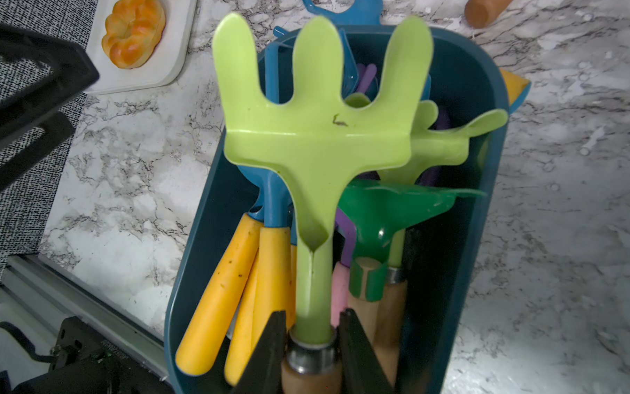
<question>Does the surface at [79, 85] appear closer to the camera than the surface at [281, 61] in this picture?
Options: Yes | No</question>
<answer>Yes</answer>
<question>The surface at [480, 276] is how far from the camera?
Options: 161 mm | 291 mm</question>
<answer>161 mm</answer>
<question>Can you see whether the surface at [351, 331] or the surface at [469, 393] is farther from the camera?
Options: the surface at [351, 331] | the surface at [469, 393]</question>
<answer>the surface at [469, 393]</answer>
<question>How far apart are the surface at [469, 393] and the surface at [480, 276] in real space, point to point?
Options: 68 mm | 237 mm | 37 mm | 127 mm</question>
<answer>68 mm</answer>
